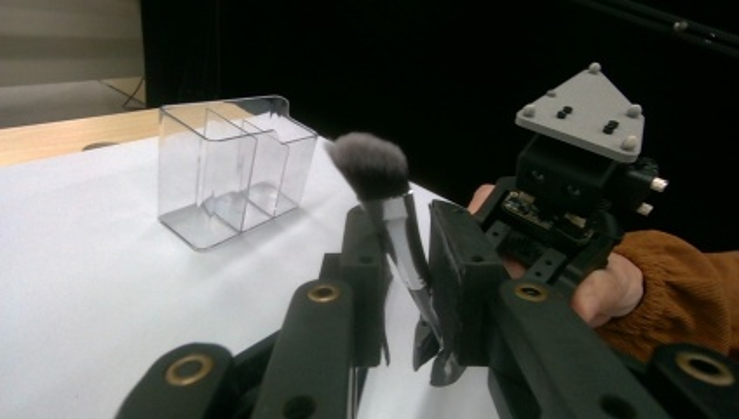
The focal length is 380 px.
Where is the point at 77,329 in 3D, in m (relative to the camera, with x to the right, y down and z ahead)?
(-0.176, 0.071, 0.225)

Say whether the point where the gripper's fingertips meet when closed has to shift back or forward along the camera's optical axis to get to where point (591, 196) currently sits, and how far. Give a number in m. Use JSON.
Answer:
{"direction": "forward", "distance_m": 0.070}

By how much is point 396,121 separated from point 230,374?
92.6 centimetres

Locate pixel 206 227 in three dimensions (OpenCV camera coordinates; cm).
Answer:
(-13.1, 1.4, 30.1)

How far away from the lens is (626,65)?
2.294ft

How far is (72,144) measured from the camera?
1.333ft

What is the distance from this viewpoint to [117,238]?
0.960ft

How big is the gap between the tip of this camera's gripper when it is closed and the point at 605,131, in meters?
0.116

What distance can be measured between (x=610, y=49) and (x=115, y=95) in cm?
180.8

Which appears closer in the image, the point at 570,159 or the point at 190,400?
the point at 190,400

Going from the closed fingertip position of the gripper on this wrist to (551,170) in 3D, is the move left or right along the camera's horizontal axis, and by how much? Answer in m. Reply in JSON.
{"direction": "right", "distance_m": 0.080}

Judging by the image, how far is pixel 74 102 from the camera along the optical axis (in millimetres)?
1435

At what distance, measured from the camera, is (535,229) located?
204mm

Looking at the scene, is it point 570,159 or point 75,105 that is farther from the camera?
point 75,105

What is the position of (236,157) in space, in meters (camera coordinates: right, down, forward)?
(-0.101, -0.039, 0.283)

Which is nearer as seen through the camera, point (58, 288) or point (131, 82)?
point (58, 288)

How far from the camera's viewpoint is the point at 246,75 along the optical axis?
45.60 inches

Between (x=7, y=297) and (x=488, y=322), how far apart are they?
289mm

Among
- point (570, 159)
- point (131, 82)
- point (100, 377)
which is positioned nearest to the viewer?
point (570, 159)

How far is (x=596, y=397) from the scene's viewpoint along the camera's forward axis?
0.047m

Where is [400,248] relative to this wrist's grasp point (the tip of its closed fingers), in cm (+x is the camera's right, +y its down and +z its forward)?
(-0.3, 0.1, -3.1)

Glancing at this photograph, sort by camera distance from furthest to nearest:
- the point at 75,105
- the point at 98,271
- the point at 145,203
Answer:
the point at 75,105 > the point at 145,203 > the point at 98,271

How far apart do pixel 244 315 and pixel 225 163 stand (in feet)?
0.365

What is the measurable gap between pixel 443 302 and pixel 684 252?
0.825 feet

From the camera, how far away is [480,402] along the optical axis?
10.80 inches

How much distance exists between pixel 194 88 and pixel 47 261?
1.108 meters

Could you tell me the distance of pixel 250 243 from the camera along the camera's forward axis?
1.101 feet
